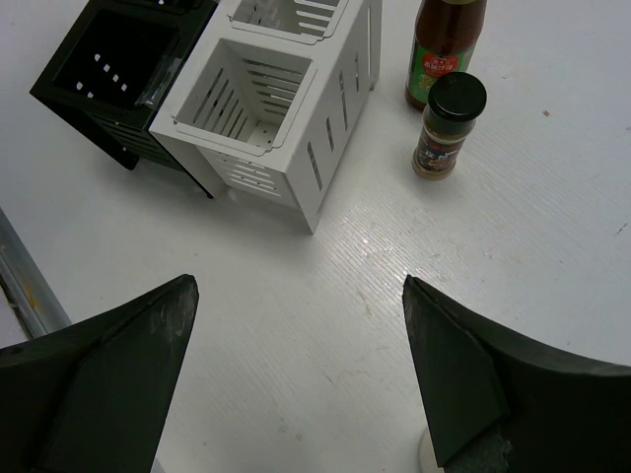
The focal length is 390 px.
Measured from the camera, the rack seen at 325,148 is 12 in away.
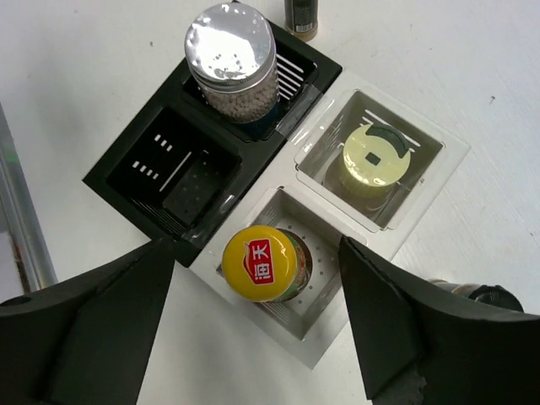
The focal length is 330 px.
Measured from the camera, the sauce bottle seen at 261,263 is 6 in away.
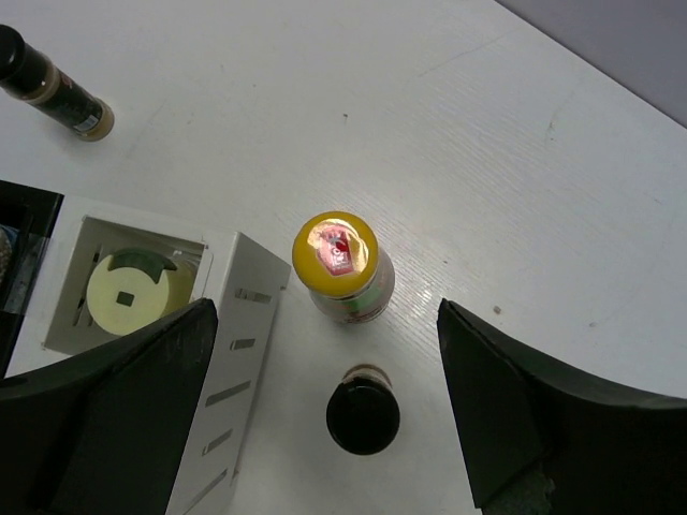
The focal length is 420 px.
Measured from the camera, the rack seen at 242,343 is 11 in away.
